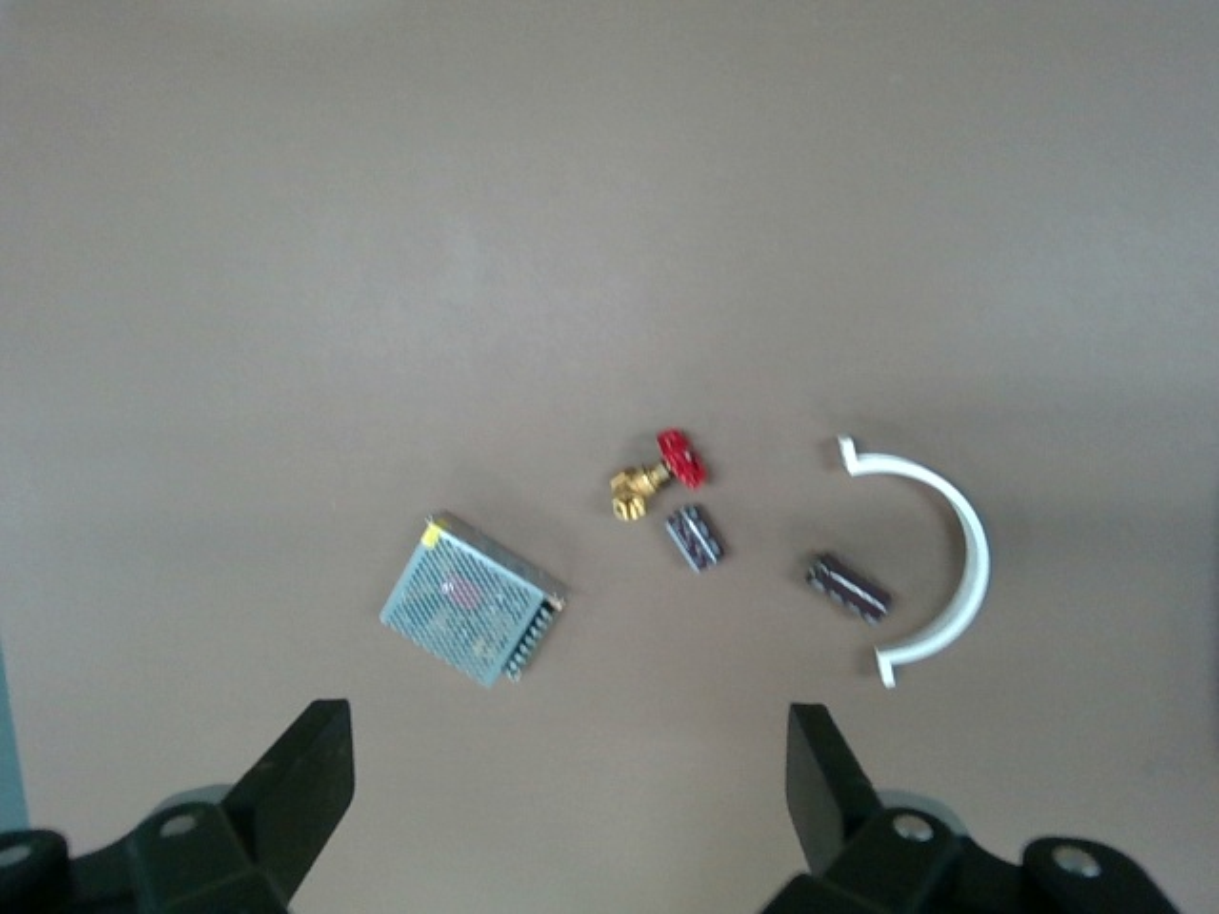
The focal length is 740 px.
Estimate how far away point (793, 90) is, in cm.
54.3
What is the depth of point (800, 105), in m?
0.544
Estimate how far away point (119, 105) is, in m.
0.617
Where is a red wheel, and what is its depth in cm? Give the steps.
Location: (679, 456)
Endpoints: (664, 430), (697, 486)
Size in the image = √((697 − 664)² + (486 − 430)²) = 65 px
Physical size ≈ 4.9 cm
Depth = focal length × physical size / size in the image = 740 × 4.9 / 65 = 55.8 cm
